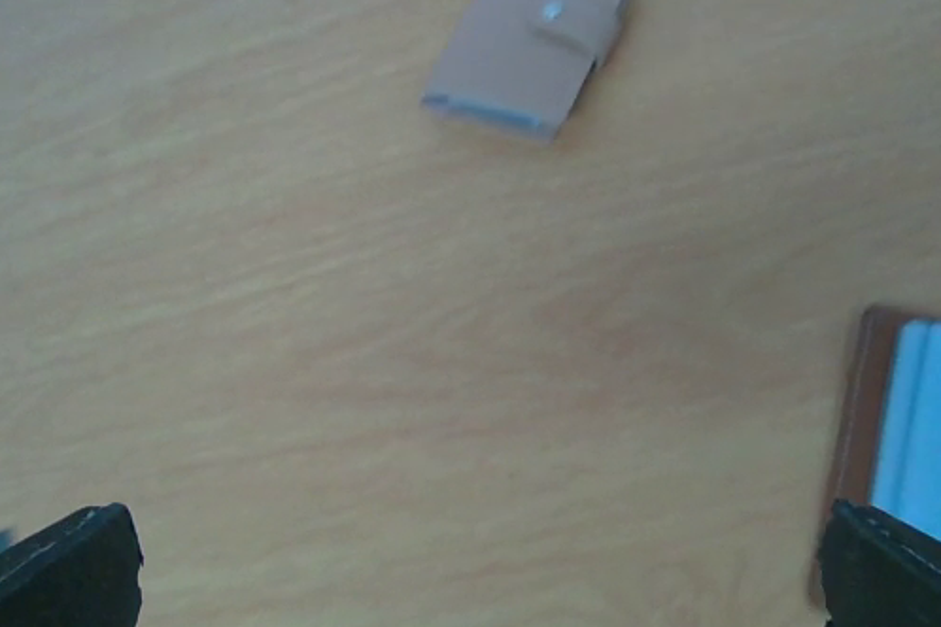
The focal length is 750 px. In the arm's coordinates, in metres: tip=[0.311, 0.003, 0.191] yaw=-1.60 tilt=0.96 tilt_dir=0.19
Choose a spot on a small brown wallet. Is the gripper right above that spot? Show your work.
Small brown wallet: at (539, 27)
Spot straight below the gripper: (644, 622)
Gap right in the image ≈ -0.019 m
Gap up in the image ≈ 0.254 m
Image right, in the arm's axes = (cos(yaw), sin(yaw)) = (cos(-1.60), sin(-1.60)) = (-0.029, -1.000)
Image up, in the arm's axes = (-sin(yaw), cos(yaw)) = (1.000, -0.029)
Move = gap right × image right + gap up × image up = -0.019 × (-0.029, -1.000) + 0.254 × (1.000, -0.029) = (0.255, 0.012) m
Target = tip + move = (0.311, 0.003) + (0.255, 0.012) = (0.566, 0.015) m
Length of the move = √(0.255² + 0.012²) = 0.255 m
Lined up (within 0.02 m)? 0.255 ≥ 0.02, so no
